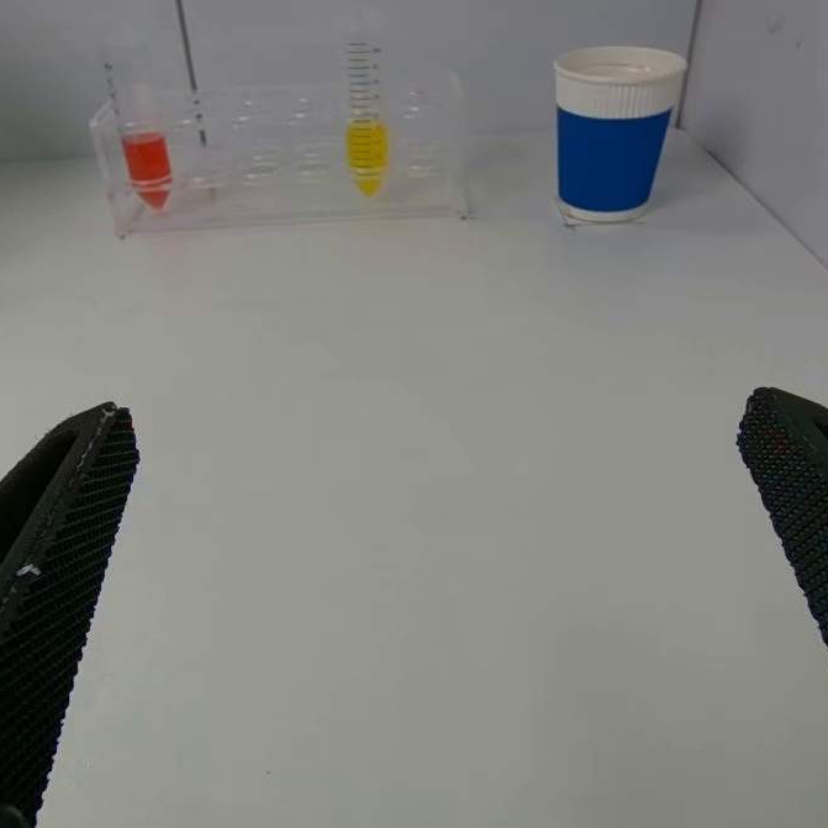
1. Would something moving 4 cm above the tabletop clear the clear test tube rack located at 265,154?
no
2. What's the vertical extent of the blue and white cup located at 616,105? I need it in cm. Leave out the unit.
9.2
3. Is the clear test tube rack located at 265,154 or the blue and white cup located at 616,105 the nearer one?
blue and white cup
